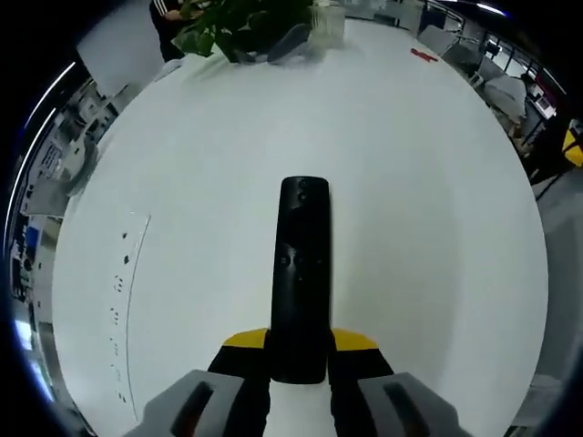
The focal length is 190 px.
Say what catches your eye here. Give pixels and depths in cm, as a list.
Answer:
- remote control (301, 273): 11.9 cm

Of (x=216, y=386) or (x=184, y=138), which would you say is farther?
(x=184, y=138)

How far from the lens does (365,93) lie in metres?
0.213

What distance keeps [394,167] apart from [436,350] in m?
0.178

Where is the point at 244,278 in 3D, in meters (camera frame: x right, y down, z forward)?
(-0.046, 0.037, 0.147)

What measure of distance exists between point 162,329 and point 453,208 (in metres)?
0.315

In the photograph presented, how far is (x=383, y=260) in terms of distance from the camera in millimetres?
142

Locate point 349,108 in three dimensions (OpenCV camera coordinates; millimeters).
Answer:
(60, -156, 201)

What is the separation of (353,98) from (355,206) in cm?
16.9

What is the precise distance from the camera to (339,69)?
24.3 centimetres

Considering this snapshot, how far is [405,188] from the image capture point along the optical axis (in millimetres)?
161

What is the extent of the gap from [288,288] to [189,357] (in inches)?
4.84

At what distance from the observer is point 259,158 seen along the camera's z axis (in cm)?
18.3

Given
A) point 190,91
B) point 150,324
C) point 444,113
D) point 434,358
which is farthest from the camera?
point 190,91

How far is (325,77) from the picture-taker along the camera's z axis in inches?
9.17

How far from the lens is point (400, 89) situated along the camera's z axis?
0.218 m

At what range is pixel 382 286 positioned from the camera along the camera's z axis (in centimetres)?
13.6

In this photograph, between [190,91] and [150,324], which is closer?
[150,324]
